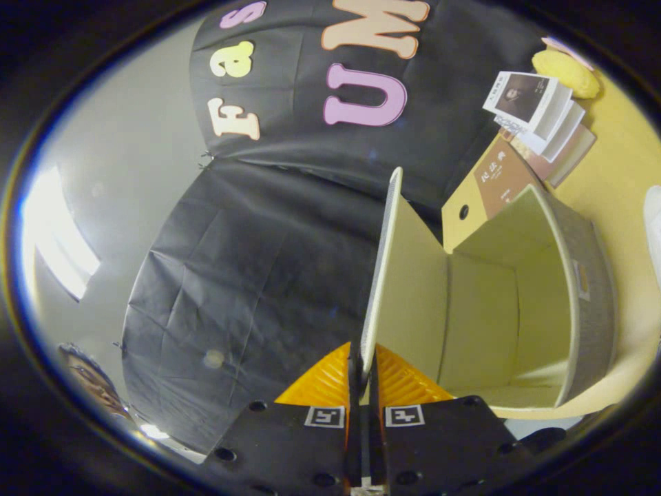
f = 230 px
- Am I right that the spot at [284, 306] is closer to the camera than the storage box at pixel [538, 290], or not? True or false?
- false
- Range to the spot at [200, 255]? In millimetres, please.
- Roughly 911 mm.
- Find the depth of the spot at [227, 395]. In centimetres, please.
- Approximately 62.9 cm.
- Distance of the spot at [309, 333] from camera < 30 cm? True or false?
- false
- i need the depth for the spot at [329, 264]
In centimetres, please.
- 88.0 cm, roughly.
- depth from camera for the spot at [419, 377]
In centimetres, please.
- I'd say 8.9 cm.
